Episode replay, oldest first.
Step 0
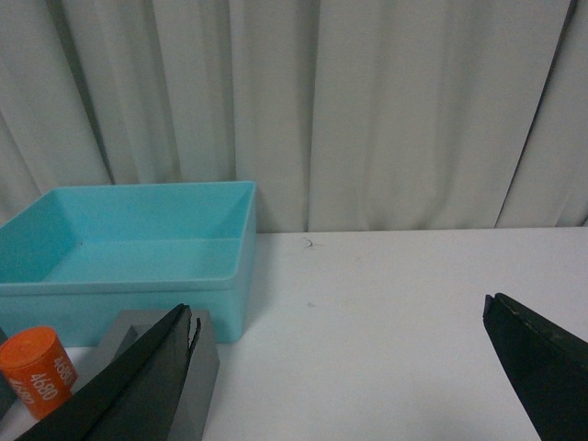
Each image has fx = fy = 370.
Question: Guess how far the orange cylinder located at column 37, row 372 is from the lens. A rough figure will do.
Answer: 12 inches.

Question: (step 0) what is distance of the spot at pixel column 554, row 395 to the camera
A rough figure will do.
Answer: 3 inches.

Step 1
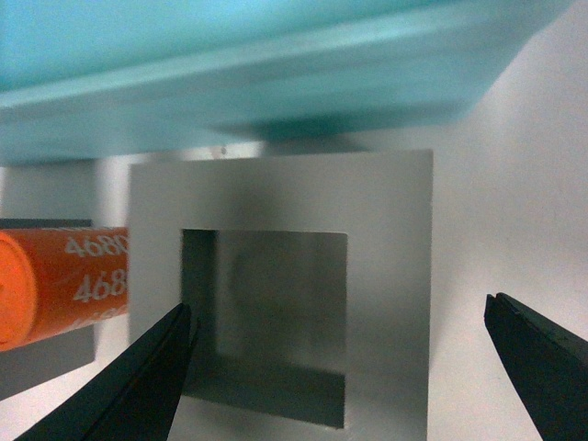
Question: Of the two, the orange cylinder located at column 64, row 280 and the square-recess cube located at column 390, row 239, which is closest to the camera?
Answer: The square-recess cube.

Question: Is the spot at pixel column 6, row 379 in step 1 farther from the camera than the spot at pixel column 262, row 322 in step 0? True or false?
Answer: False.

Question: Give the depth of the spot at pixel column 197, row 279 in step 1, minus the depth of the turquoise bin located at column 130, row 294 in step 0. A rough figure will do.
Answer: -10 inches.

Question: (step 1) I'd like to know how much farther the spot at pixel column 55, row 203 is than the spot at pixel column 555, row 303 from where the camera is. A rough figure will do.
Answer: 4 inches.

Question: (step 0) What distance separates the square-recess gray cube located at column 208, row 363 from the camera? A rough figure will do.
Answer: 14 inches.

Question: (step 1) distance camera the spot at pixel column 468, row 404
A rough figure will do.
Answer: 6 inches.

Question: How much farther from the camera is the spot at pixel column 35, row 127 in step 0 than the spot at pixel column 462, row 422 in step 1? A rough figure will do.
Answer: 14 inches.

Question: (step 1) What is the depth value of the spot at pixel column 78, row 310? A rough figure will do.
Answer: 6 inches.

